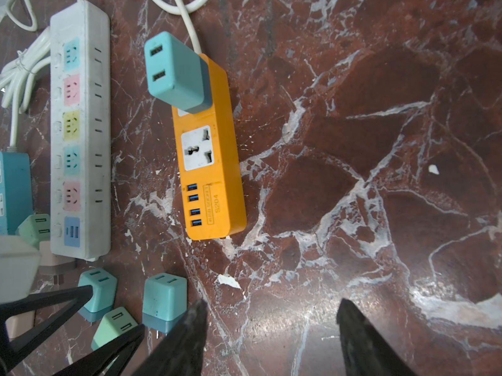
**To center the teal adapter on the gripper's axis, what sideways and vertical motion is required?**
2.6 in to the left; 3.4 in up

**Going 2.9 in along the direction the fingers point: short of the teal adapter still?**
yes

